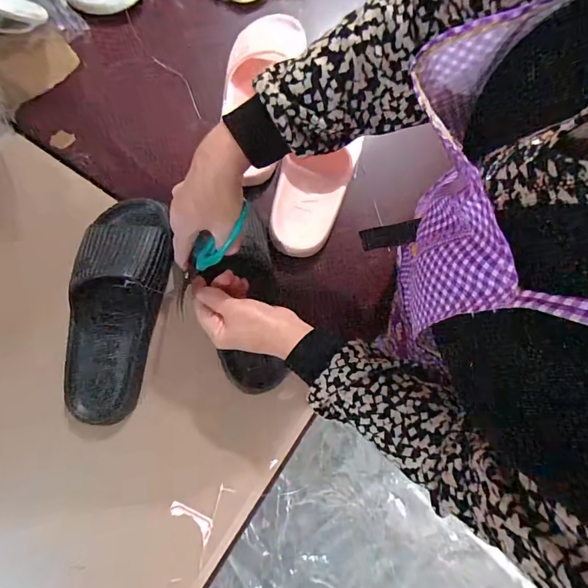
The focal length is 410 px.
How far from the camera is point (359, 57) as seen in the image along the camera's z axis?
1.046 feet

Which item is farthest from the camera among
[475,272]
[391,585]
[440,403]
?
[391,585]

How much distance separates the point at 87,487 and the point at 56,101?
0.51 m

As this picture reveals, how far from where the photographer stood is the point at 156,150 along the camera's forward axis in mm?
590

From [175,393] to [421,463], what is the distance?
309 mm

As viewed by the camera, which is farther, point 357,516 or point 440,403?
point 357,516

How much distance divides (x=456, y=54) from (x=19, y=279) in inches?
23.41

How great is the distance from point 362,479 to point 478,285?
1.17 metres

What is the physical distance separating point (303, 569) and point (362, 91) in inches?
49.02

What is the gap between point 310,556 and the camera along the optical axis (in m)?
1.14

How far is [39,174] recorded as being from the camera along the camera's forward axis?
0.55 m

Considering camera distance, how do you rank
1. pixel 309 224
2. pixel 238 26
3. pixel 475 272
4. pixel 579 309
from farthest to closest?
pixel 238 26, pixel 309 224, pixel 475 272, pixel 579 309

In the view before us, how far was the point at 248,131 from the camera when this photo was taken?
1.198 feet

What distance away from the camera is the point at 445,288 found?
0.26 meters

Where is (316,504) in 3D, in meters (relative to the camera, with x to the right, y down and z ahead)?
(0.067, 0.627, 1.213)

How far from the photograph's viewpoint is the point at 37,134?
55.7cm

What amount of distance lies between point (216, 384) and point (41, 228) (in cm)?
33.0

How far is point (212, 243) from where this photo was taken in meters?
0.41

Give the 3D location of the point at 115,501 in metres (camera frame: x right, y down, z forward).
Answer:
(-0.211, 0.244, 0.480)

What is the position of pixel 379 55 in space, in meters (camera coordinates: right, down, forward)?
(0.067, -0.185, 0.316)

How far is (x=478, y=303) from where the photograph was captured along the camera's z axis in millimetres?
231

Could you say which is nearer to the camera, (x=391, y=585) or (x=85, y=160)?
(x=85, y=160)
